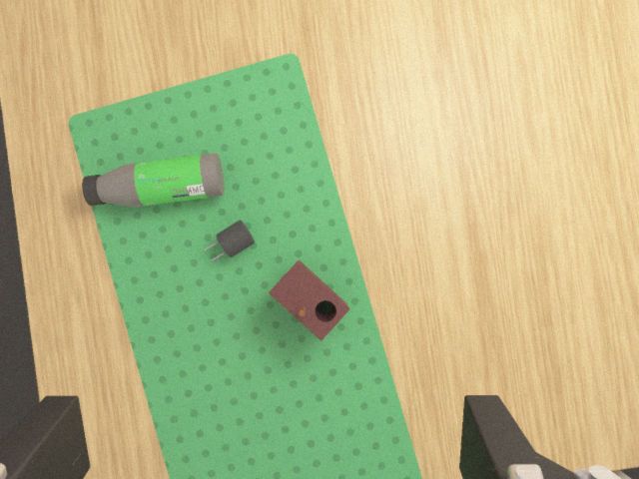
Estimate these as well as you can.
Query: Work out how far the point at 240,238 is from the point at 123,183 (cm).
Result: 12.3 cm
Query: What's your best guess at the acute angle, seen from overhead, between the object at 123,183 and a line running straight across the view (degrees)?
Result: 7 degrees
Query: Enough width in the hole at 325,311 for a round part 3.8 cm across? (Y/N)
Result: N
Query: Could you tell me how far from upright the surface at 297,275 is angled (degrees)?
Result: 90 degrees
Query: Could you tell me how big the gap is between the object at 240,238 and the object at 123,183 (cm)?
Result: 2.9 cm
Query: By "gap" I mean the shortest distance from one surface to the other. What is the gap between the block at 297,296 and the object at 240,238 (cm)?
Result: 4.5 cm
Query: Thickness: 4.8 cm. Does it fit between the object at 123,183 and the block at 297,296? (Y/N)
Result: Y
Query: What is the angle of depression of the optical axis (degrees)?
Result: 89 degrees
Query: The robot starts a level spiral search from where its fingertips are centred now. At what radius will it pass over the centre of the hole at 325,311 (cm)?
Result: 2.3 cm
